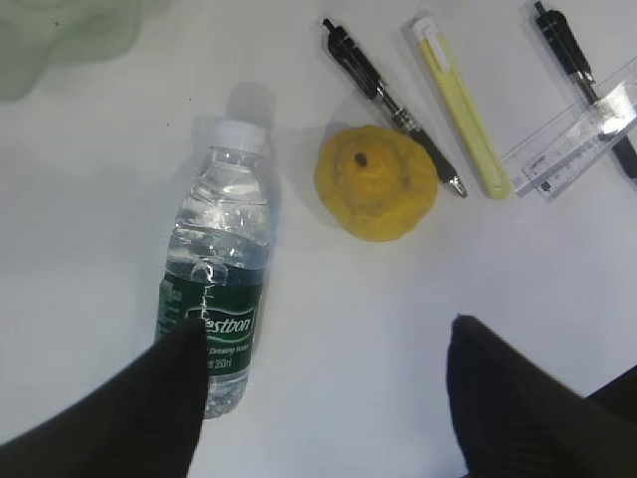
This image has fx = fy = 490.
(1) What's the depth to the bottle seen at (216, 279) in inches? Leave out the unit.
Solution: 10.9
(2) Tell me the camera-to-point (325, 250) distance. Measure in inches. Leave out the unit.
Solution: 13.1
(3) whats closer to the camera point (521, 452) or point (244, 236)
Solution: point (521, 452)
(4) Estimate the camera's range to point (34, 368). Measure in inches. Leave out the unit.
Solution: 13.4
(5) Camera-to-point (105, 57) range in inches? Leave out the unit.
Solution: 12.6
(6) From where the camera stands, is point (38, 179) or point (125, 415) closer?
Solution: point (125, 415)
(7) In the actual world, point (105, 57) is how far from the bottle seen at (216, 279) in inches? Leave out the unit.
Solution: 6.6
